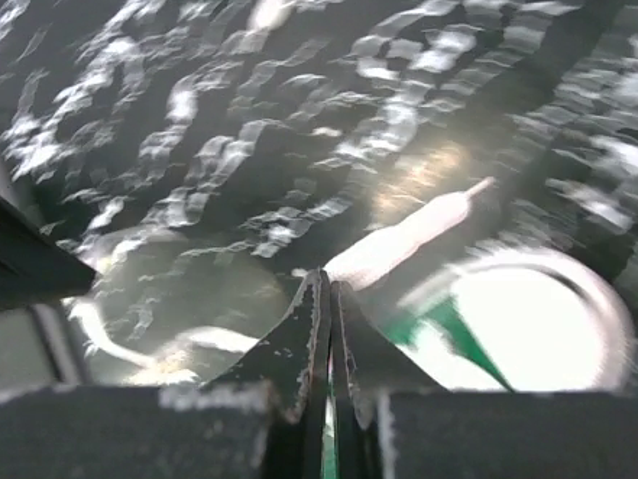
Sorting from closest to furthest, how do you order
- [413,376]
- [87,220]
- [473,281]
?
1. [413,376]
2. [473,281]
3. [87,220]

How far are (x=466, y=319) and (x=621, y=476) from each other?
0.24 meters

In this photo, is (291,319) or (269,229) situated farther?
(269,229)

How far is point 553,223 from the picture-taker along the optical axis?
290 millimetres

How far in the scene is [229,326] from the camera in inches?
15.10

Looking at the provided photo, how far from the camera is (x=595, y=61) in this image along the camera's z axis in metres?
0.28

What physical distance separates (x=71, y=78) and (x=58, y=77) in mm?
17

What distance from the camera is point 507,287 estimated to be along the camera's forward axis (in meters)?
0.26

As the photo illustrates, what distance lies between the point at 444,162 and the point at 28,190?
360 mm

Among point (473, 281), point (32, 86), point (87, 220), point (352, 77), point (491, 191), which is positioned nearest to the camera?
point (473, 281)

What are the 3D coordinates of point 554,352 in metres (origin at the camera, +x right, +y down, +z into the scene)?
(0.106, 0.050, 0.252)

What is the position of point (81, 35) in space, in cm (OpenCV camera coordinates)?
(-19.5, -16.7, 46.2)

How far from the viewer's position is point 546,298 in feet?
0.83

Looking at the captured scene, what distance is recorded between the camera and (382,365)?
0.290 ft

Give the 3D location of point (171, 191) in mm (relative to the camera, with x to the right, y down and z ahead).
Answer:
(-106, -35, 411)

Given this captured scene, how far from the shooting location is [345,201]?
34.6 centimetres

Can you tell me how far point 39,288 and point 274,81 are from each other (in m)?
0.19

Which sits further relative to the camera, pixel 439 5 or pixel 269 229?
pixel 269 229

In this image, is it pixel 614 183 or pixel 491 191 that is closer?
pixel 614 183

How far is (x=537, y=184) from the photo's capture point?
0.965 feet

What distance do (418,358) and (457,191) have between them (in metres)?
0.10

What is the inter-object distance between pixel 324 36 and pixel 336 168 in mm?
86

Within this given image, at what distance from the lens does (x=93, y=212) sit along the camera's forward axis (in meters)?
0.45
